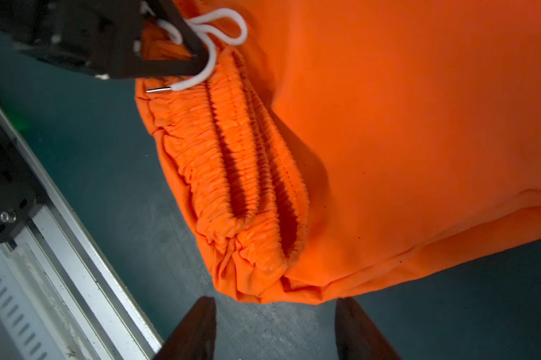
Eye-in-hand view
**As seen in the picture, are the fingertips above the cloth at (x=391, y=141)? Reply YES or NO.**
NO.

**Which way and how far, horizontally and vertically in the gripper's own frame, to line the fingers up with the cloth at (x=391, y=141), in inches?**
Go 4 in to the right and 1 in up.

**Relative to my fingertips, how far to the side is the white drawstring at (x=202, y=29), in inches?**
About 2 in to the left.

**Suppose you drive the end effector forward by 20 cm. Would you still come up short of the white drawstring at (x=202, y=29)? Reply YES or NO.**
NO.

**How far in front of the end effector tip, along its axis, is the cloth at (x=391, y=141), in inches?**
4 in forward.

